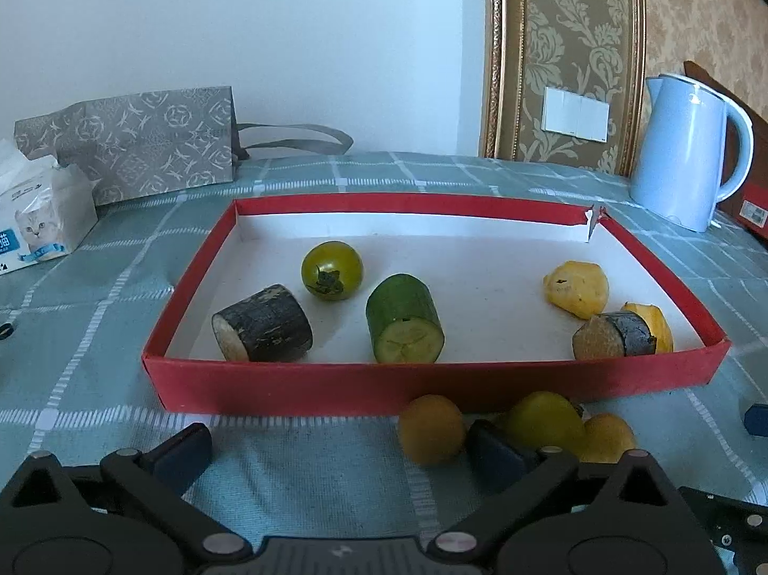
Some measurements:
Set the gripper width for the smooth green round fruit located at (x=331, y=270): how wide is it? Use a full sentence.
The true width of the smooth green round fruit located at (x=331, y=270) is 0.034 m.
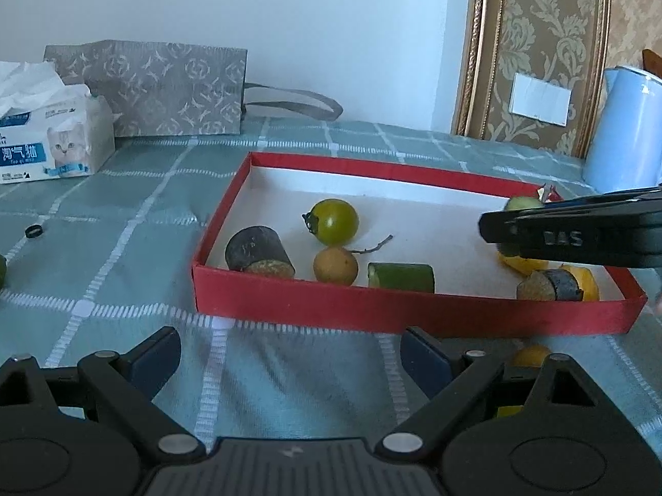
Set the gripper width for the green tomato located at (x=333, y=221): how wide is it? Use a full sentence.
The true width of the green tomato located at (x=333, y=221) is 0.034 m.
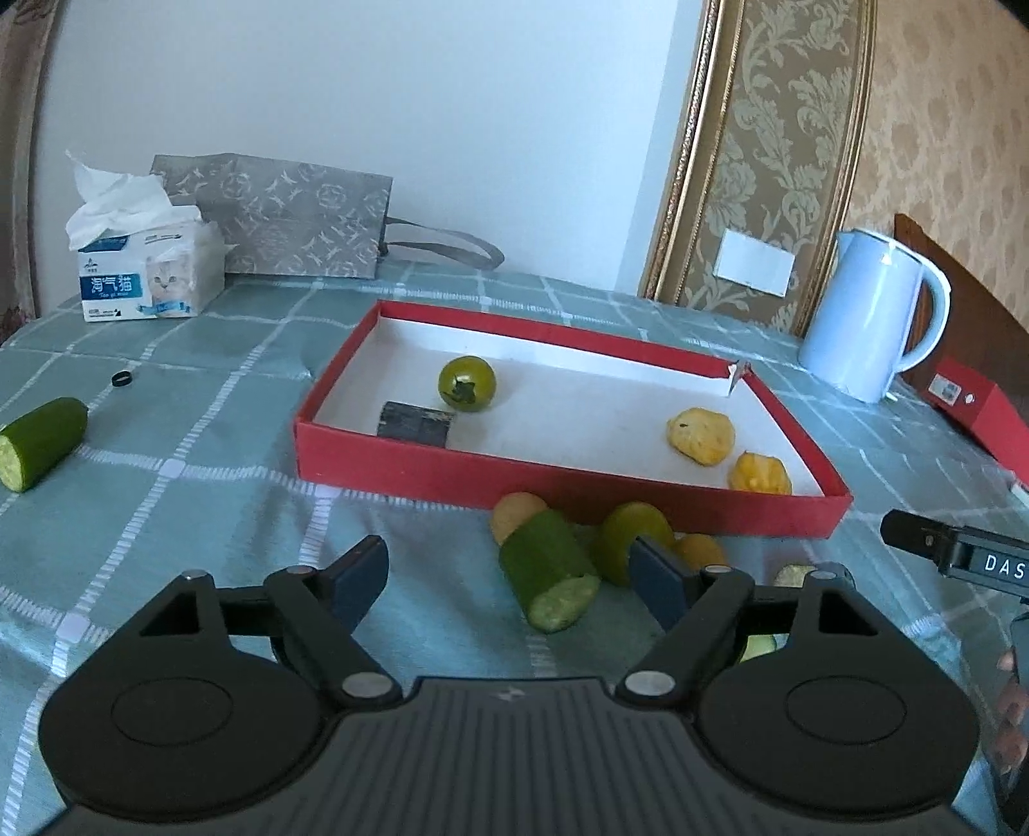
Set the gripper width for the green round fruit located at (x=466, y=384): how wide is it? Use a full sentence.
The true width of the green round fruit located at (x=466, y=384) is 0.035 m.
